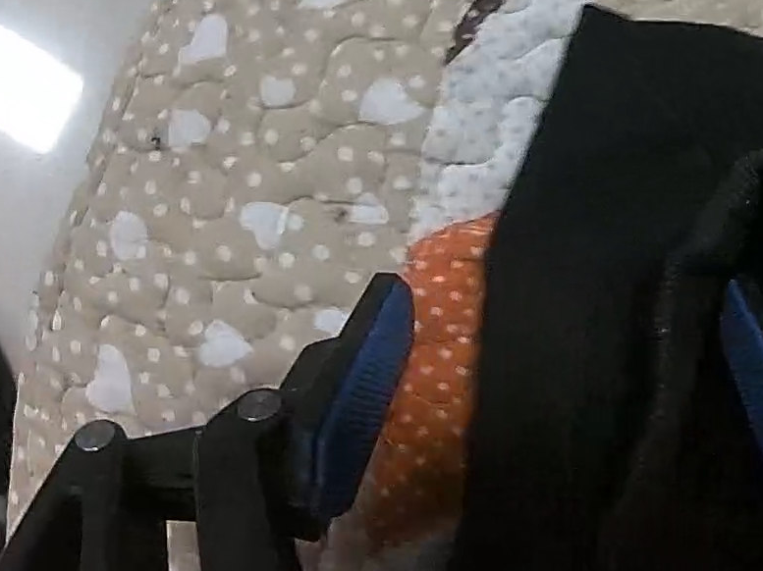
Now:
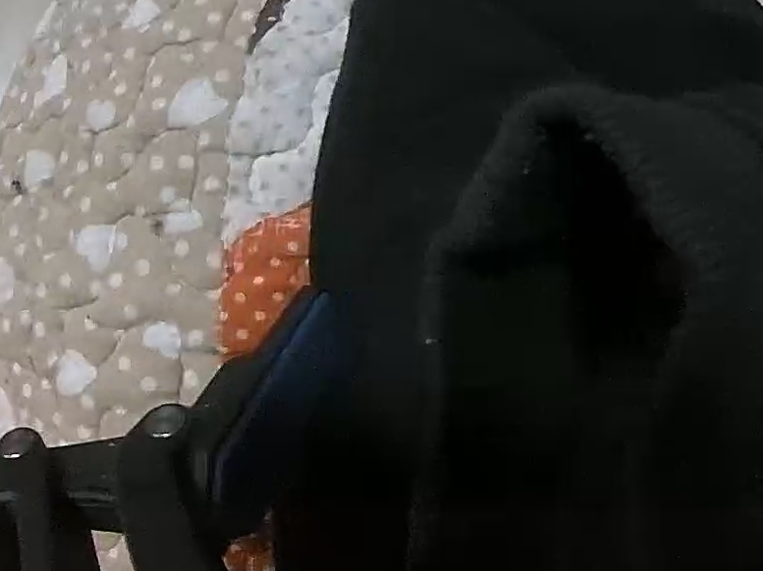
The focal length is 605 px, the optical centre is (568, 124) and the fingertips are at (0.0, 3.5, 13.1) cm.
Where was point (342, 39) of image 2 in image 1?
[533, 70]
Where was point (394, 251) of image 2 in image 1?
[575, 274]
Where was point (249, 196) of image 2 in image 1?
[437, 200]
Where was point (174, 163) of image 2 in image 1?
[363, 156]
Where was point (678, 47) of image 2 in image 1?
out of view
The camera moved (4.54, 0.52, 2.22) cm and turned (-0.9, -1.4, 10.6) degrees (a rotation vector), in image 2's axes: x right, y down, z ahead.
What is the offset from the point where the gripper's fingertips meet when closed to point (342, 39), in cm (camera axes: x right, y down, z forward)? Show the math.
In image 1: (533, 70)
Lens distortion: small
Without the rotation = (533, 70) rotated by (0.9, 1.4, -10.6) degrees = (537, 67)
Shift in x = 537 − 342 = 195 px
Pixels from centre = 537 − 568 = -31 px
Depth = (focal length × move right − pixels from centre × move ahead) ÷ shift = (605 × 4.54 − (-31) × 2.22) ÷ 195 = (2746.7 − (-68.82)) ÷ 195 = 2815.52 ÷ 195 = 14.4 cm
Right of the camera ≈ -5.7 cm
Down from the camera ≈ -2.2 cm
From the fingertips = (right, down, depth) − fingertips = (-5.7, -2.2, 14.4) − (0.0, 3.5, 13.1) = (-5.7, -5.7, 1.3) cm
Is that point where the fingertips would close? no
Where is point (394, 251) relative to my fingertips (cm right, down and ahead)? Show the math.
In image 1: (575, 274)
Lens distortion: small
Without the rotation = (575, 274) rotated by (0.9, 1.4, -10.6) degrees = (616, 259)
Shift in x = 616 − 394 = 222 px
Pixels from centre = 616 − 568 = 48 px
Depth = (focal length × move right − pixels from centre × move ahead) ÷ shift = (605 × 4.54 − 48 × 2.22) ÷ 222 = (2746.7 − 106.56) ÷ 222 = 2640.14 ÷ 222 = 11.9 cm
Right of the camera ≈ -3.6 cm
Down from the camera ≈ 2.6 cm
From the fingertips = (right, down, depth) − fingertips = (-3.6, 2.6, 11.9) − (0.0, 3.5, 13.1) = (-3.6, -0.9, -1.2) cm
Is that point where the fingertips would close? maybe
